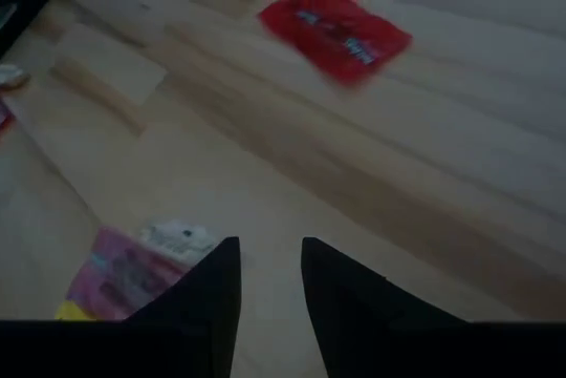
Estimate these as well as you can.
**Question:** If a vertical line swept across the image from left to right, which would it hit last: the red candy at (335,38) or the pink candy at (127,275)?
**Answer:** The red candy.

**Question:** To touch the red candy at (335,38) and then the pink candy at (127,275), should the gripper travel to the right or left?
**Answer:** Left.

